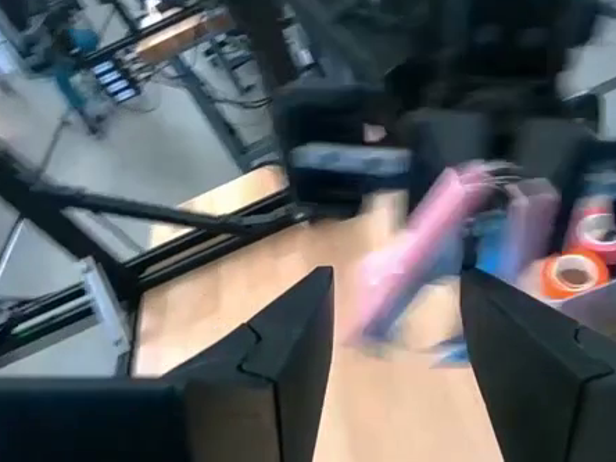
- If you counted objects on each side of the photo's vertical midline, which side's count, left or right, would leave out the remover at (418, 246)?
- Left
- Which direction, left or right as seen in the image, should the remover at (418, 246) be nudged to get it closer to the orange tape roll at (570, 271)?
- Right
